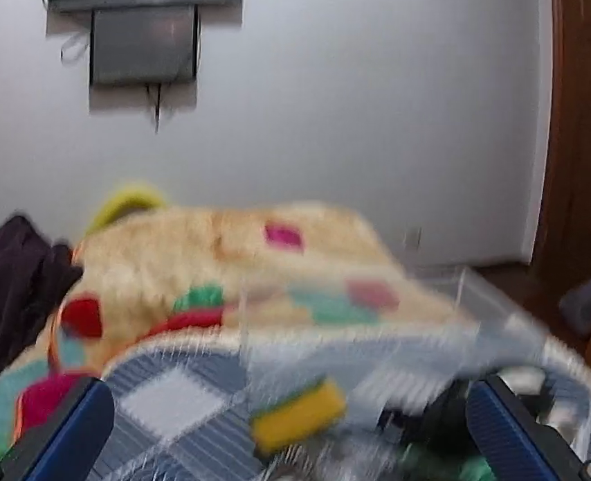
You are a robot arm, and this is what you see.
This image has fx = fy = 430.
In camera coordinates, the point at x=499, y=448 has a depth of nine centimetres.
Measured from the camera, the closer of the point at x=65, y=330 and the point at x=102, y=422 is the point at x=102, y=422.
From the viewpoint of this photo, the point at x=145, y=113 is one hundred forty-seven centimetres away.
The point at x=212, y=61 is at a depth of one hundred fifty centimetres.
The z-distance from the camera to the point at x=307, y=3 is one hundred fifty-three centimetres.
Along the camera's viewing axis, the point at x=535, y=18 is one hundred ninety centimetres out.
